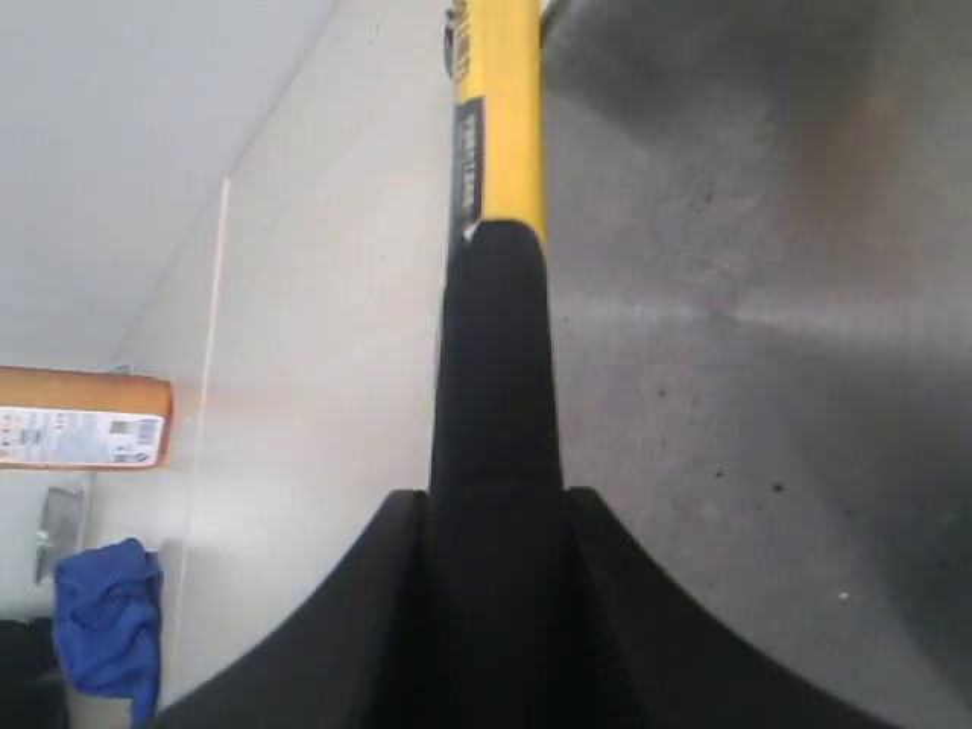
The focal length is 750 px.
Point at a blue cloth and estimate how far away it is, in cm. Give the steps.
Position in the image: (110, 585)
Endpoints: (104, 696), (109, 546)
Size in pixels = sqrt((109 - 104)^2 + (696 - 546)^2) = 150 px
Physical size ≈ 14.4 cm
Depth = focal length * physical size / size in pixels = 750 * 14.4 / 150 = 72.0 cm
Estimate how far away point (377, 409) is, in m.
0.326
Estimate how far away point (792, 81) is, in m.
0.153
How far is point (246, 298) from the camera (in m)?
0.576
